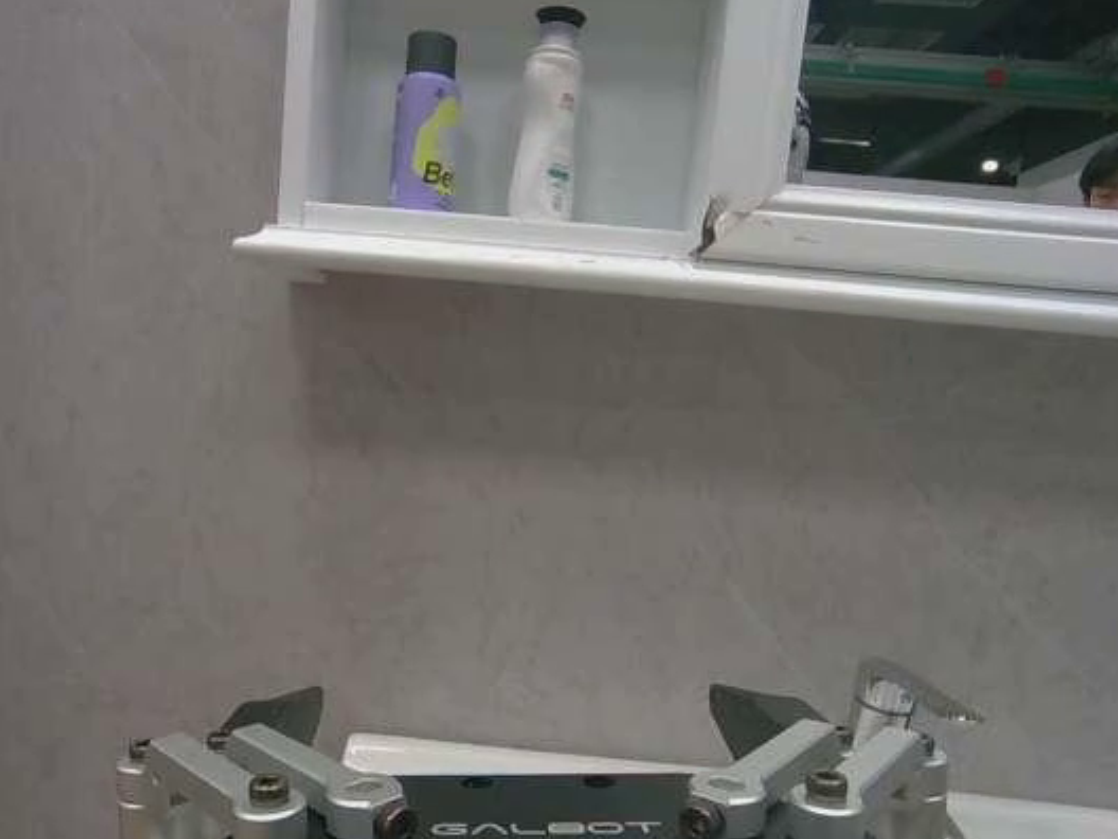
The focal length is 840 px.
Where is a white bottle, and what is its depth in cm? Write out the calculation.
Location: (547, 113)
Endpoints: (521, 113), (576, 117)
Apparent span = √((576 − 521)² + (117 − 113)²) = 55 px
Physical span ≈ 3.8 cm
Depth = focal length × physical span ÷ apparent span = 840 × 3.8 ÷ 55 = 58.0 cm
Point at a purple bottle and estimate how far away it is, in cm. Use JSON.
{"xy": [426, 121], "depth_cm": 58.1}
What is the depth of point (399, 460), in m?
0.67
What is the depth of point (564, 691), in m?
0.69
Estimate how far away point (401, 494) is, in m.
0.68
